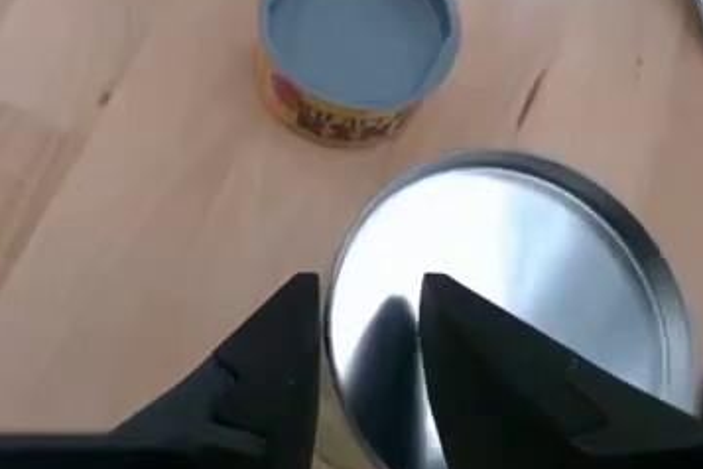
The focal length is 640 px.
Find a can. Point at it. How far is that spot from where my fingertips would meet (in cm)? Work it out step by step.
Where the fingertips would meet: pixel (374, 309), depth ≈ 10.9 cm
Can: pixel (359, 8), depth ≈ 20.8 cm
Forward = object depth - fingertip depth = 20.8 - 10.9 = 9.9 cm
Right of the fingertips ≈ 0.5 cm
Down from the fingertips ≈ -8.1 cm
Total distance = √(forward² + right² + down²) = √(9.9² + 0.5² + (-8.1)²) = 12.8 cm
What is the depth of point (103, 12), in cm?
22.8
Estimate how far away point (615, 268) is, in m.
0.118
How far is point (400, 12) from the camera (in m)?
0.209
